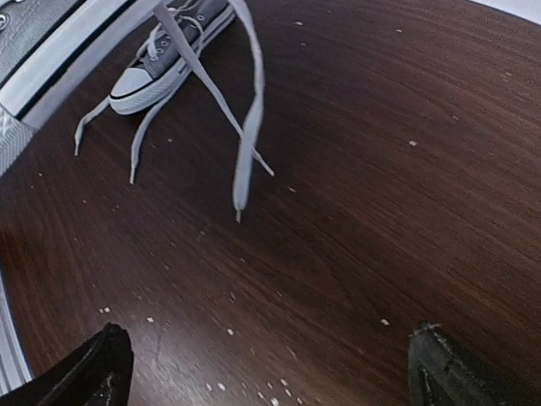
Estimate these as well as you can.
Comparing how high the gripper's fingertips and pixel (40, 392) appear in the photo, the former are higher.
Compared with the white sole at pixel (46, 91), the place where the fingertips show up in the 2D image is lower.
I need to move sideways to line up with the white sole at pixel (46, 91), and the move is 9 centimeters to the left.
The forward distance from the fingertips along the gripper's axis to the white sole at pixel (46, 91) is 5 centimeters.
